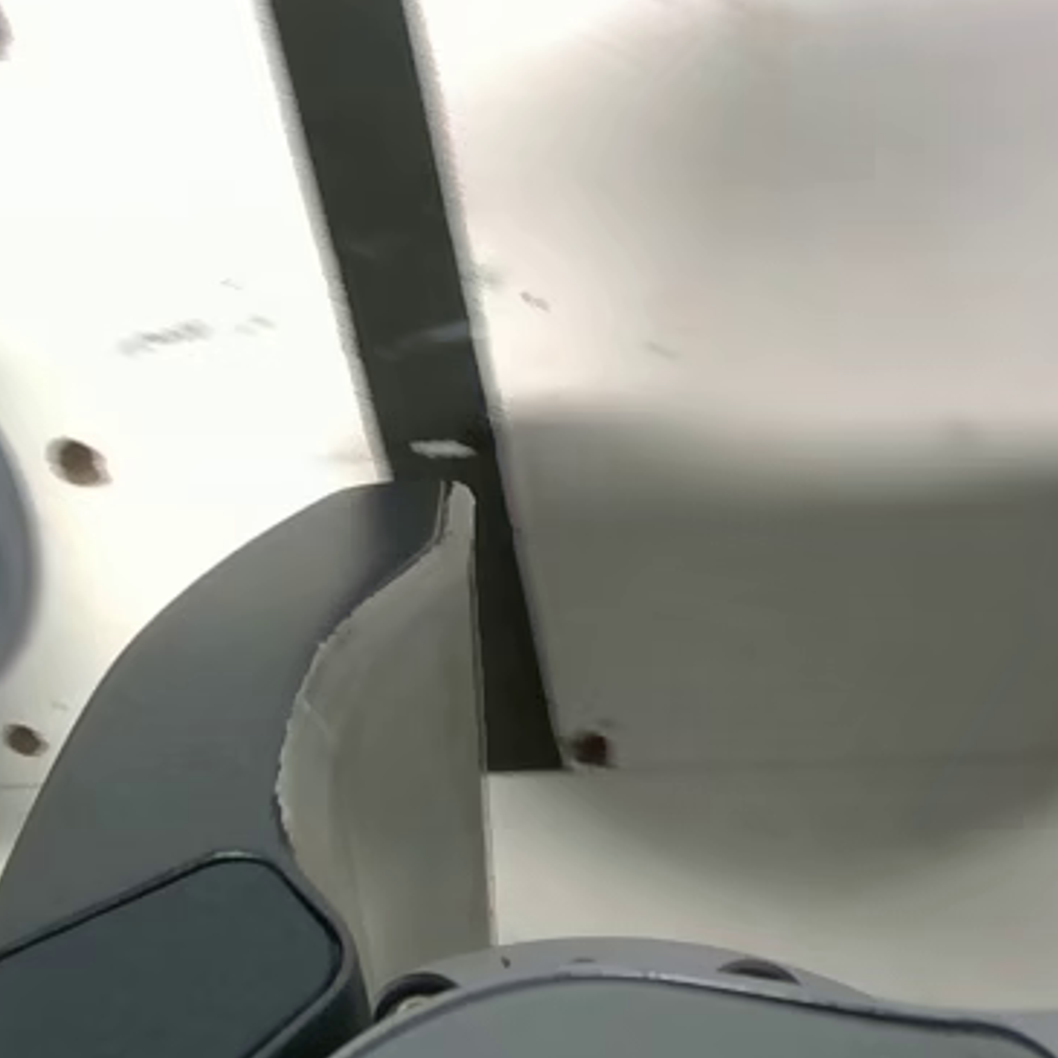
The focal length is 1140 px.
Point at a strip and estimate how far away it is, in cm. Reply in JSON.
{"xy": [395, 253], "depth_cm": 16.2}
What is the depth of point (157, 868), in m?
0.075
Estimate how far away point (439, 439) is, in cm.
17.7
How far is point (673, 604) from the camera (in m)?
0.188
